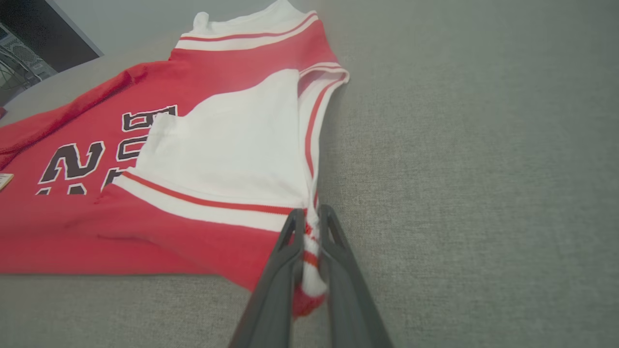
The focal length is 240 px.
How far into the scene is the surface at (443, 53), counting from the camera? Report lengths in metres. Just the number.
0.173

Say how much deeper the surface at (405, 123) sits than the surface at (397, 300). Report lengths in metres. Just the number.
0.039

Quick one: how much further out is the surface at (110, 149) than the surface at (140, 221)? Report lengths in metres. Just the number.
0.060

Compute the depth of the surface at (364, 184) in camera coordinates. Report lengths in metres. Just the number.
0.137

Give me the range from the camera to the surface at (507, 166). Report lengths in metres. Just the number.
0.125

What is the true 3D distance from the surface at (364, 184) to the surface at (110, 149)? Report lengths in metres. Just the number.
0.216

